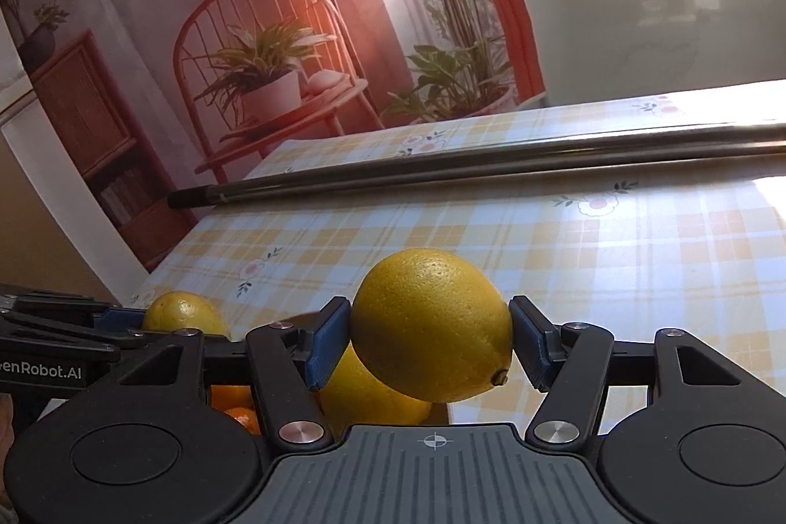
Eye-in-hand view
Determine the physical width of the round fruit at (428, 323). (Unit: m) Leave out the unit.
0.048
